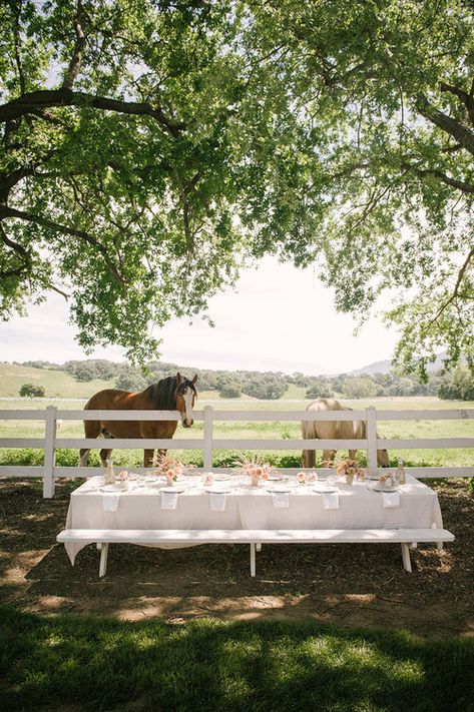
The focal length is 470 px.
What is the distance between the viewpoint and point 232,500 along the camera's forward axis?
5.42 meters

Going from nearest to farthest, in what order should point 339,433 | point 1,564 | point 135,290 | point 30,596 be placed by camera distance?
1. point 30,596
2. point 1,564
3. point 339,433
4. point 135,290

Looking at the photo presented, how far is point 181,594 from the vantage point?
15.6ft

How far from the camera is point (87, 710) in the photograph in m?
2.91

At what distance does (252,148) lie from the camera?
8.10 metres

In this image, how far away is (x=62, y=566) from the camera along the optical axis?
18.1ft

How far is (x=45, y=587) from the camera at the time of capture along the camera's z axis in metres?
4.95

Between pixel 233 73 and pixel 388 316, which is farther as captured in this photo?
pixel 388 316

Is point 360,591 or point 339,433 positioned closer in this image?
point 360,591

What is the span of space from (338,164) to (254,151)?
3.04 m

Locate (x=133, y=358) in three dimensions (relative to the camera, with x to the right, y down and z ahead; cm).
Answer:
(-269, 5, 1223)

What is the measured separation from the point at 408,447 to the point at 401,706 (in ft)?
15.9

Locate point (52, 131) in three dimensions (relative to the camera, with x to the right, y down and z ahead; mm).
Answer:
(-4083, -4971, 10414)

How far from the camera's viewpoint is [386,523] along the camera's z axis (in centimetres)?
546

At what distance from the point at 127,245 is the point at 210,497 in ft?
24.5

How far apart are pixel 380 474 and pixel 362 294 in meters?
6.84

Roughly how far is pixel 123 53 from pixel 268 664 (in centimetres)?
1085

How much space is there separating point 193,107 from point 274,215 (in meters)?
2.65

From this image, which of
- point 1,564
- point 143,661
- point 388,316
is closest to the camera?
point 143,661

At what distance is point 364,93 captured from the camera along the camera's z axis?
24.9 feet

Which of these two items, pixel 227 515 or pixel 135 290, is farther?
pixel 135 290

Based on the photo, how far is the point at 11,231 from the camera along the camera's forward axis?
12852mm

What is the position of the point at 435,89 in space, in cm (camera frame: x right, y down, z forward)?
(370, -498, 878)
